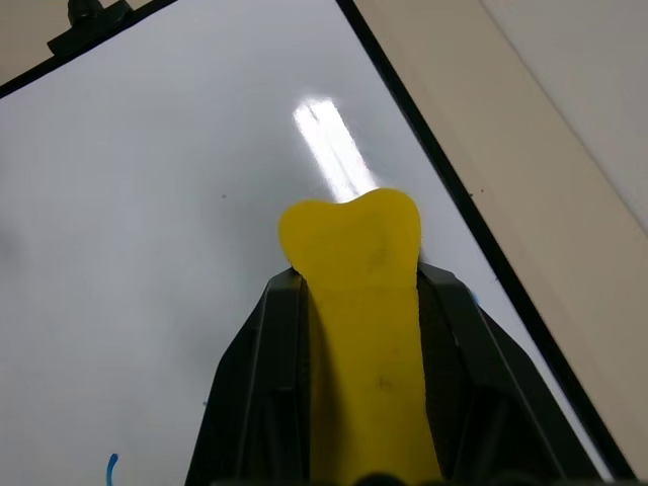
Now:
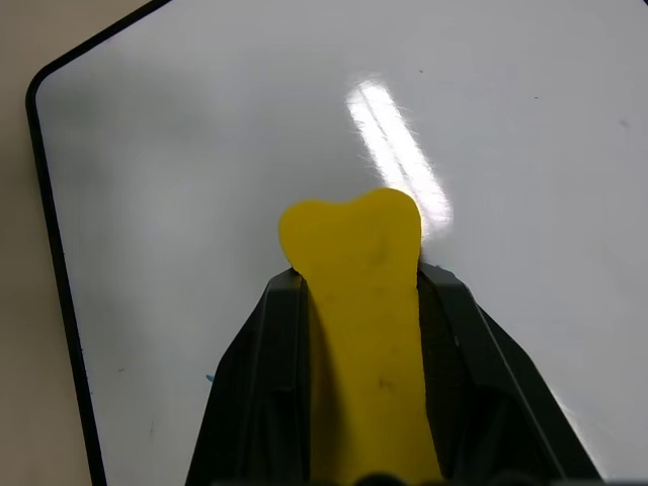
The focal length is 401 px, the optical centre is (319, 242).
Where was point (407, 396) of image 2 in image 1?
moved
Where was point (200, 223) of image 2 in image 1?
[28, 345]
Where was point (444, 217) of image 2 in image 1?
hidden
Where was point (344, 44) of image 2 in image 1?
[171, 164]
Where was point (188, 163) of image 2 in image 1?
[20, 281]
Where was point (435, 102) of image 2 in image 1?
[251, 229]
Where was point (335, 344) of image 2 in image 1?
moved
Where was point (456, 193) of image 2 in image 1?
hidden
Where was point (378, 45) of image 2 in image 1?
[202, 166]
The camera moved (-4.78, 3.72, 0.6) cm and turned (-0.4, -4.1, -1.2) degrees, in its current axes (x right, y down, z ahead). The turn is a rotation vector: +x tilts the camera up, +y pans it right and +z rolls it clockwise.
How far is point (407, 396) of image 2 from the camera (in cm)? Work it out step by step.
Match in image 1: it moved, so can't triangulate
Depth by eye ≈ 8.1 cm
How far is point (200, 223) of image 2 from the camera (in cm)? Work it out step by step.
Match in image 1: (28, 345)
Lens distortion: small
Without the rotation = (28, 345) rotated by (0.4, 4.1, 1.2) degrees = (68, 332)
Disparity in x = 68 - 200 = -132 px
Pixels from centre = 68 - 319 = -251 px
Depth = (focal length * move right - pixels from centre * move ahead) / disparity = (401 * (-4.78) - (-251) * 0.6) / (-132) = (-1916.78 - (-150.6)) / (-132) = -1766.18 / (-132) = 13.4 cm
